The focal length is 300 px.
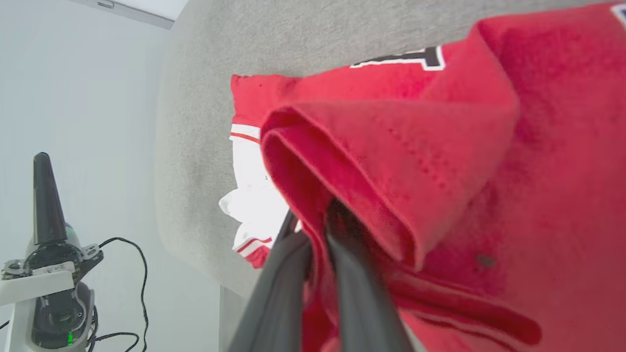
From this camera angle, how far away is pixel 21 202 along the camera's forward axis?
710 millimetres

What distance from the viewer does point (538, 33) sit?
11.7 cm

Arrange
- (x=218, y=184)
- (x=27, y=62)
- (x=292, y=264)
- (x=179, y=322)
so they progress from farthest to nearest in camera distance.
(x=179, y=322) > (x=27, y=62) > (x=218, y=184) > (x=292, y=264)

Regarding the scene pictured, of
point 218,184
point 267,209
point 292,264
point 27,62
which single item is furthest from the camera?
point 27,62

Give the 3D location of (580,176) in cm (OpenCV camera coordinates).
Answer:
(10.3, 0.0, 10.8)

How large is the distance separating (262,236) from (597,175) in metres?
0.24

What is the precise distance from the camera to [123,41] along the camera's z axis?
849 mm

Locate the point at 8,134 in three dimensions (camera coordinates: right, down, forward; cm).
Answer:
(-75.2, -10.1, 69.6)

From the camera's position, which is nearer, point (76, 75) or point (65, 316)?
point (65, 316)

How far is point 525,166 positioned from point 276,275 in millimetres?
107

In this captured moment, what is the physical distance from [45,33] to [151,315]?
0.85 m

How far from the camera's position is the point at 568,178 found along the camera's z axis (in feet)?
0.36

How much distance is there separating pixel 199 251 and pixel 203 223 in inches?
1.91

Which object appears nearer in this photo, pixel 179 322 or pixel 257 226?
pixel 257 226

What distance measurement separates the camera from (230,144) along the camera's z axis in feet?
1.15

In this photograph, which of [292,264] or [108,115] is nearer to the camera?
[292,264]

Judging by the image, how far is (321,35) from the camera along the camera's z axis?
0.785ft

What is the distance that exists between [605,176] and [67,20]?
1.09 m

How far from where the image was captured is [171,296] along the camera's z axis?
95.1cm

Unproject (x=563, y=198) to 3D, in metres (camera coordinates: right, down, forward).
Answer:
(0.098, 0.009, 0.111)

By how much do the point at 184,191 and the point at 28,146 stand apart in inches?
23.20

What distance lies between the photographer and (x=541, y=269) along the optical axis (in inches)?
4.34

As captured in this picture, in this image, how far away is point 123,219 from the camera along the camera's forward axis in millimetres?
849
